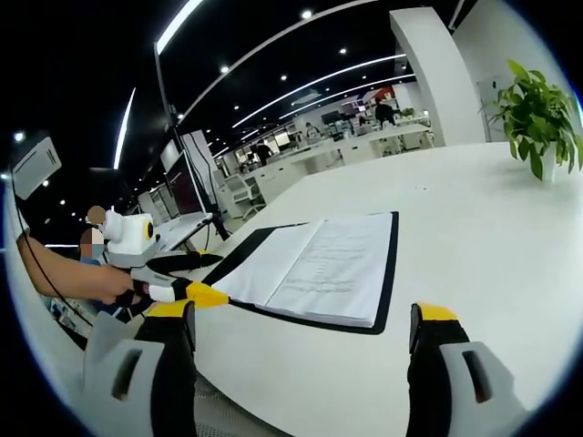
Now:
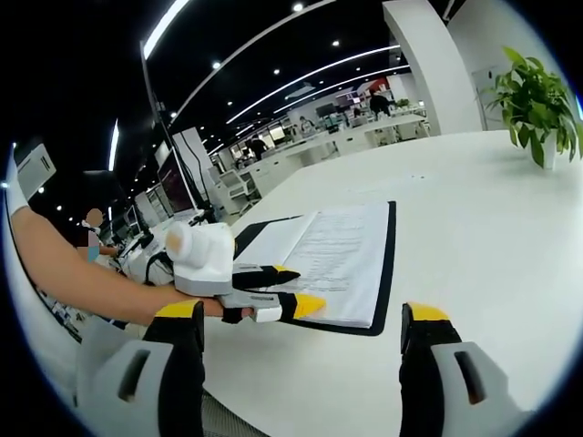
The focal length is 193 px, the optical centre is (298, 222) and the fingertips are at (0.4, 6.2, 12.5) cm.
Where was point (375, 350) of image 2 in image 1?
[377, 348]
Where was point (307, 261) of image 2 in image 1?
[314, 265]
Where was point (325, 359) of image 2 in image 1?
[329, 355]
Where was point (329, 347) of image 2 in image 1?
[332, 344]
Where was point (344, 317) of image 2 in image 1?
[348, 317]
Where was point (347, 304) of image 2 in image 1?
[351, 305]
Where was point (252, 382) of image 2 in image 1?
[259, 378]
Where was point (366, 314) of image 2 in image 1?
[369, 315]
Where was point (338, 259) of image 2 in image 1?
[343, 264]
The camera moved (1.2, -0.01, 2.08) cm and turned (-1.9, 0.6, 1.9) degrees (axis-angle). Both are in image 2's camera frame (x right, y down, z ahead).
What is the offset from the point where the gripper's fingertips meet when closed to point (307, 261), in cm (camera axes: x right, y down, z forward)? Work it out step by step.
Same point in image 1: (314, 265)
Lens distortion: small
Without the rotation = (314, 265) rotated by (1.9, -0.6, -1.9) degrees = (313, 258)
Disparity in x = 313 − 307 = 6 px, too small to triangulate
Depth by eye ≈ 33.8 cm
Right of the camera = (x − centre x) × depth / focal length = (307 − 298) × 33.8 / 193 = 1.6 cm
Down from the camera = (y − centre y) × depth / focal length = (261 − 222) × 33.8 / 193 = 6.8 cm
From the fingertips = (right, down, depth) − fingertips = (1.6, 6.8, 33.8) − (0.4, 6.2, 12.5) = (1.2, 0.6, 21.3) cm
Is that point where the fingertips would close? no
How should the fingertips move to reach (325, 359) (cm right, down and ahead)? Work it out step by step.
Same point in image 1: (329, 355)
Lens distortion: significant, but it mostly cancels in the depth
Without the rotation = (329, 355) rotated by (1.9, -0.6, -1.9) degrees = (330, 345)
Disparity in y = 345 − 359 = -14 px
Pixels from centre = 345 − 222 = 123 px
Depth = (focal length × move down − pixels from centre × move ahead) / disparity = (193 × (-0.01) − 123 × 2.08) / (-14) = (-1.93 − 255.84) / (-14) = -257.77 / (-14) = 18.4 cm
Right of the camera ≈ 3.2 cm
Down from the camera ≈ 16.1 cm
From the fingertips = (right, down, depth) − fingertips = (3.2, 16.1, 18.4) − (0.4, 6.2, 12.5) = (2.8, 9.9, 5.9) cm
Is that point where the fingertips would close? no
